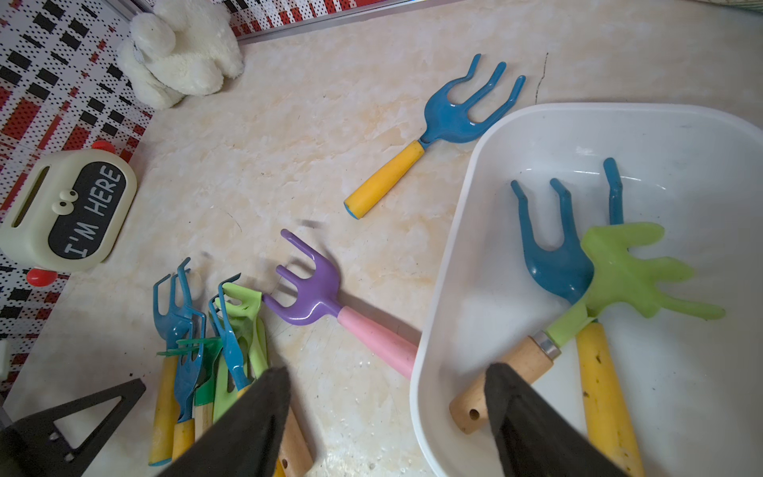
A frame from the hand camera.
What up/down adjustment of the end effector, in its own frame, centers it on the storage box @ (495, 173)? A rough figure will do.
Up: 3cm.
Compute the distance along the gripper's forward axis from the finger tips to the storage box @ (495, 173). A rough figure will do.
17cm.
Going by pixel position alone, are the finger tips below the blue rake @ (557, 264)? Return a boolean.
True.
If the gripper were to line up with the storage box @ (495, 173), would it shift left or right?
Right.
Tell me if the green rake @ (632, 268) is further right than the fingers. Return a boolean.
True
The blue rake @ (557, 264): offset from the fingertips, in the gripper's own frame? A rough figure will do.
Right: 13cm, down: 2cm, forward: 11cm.
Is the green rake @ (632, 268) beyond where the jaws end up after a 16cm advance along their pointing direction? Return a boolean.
False
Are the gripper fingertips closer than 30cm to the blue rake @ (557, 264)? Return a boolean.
True
